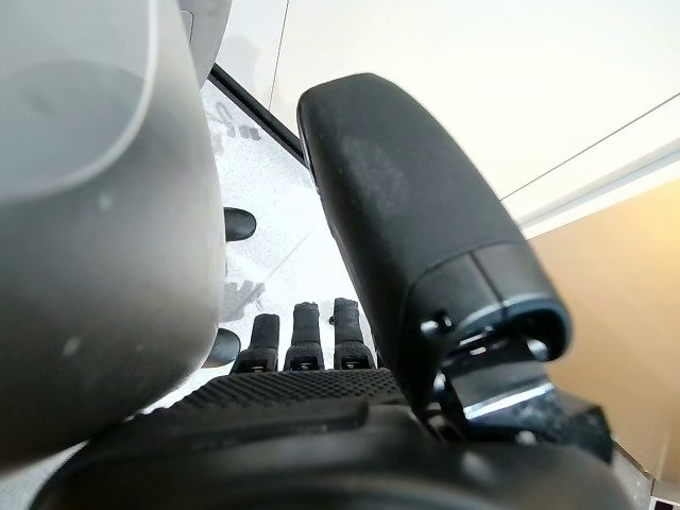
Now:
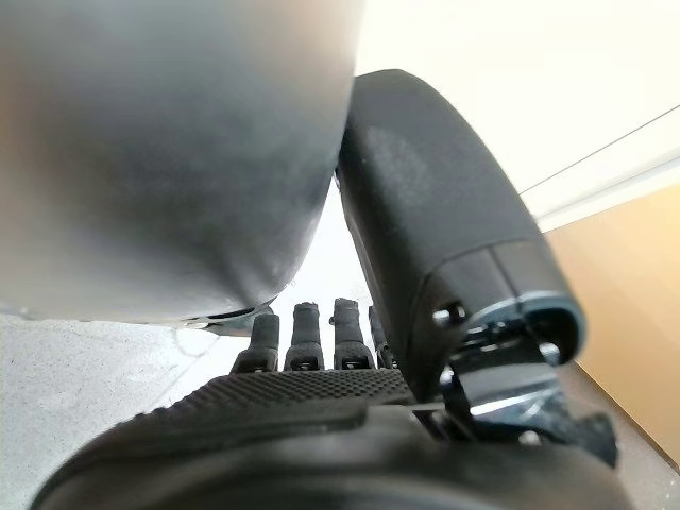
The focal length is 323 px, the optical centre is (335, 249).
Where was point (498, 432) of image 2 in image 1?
on the gripper
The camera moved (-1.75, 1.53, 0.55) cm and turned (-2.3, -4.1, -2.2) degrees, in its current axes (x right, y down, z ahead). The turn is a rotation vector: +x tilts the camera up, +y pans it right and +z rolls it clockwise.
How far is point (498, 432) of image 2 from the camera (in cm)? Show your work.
In image 1: it moves with the camera, so can't triangulate
Depth: about 4.6 cm
